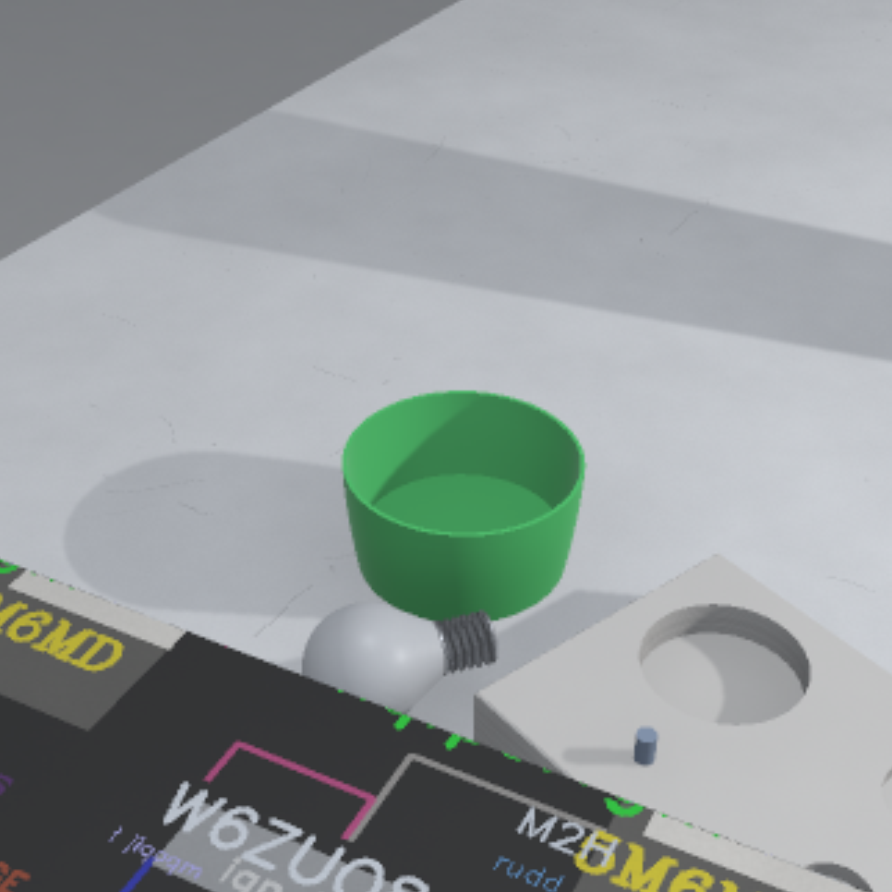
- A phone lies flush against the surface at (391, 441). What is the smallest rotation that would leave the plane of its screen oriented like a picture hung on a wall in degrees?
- 5 deg
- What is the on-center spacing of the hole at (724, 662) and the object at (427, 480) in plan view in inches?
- 3 in
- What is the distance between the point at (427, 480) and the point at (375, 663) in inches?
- 3 in
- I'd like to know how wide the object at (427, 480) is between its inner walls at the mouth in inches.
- 2 in
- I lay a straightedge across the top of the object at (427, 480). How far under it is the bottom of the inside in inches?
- 1 in
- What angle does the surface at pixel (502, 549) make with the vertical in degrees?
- 3 deg
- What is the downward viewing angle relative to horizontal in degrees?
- 36 deg
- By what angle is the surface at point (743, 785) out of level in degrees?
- 0 deg
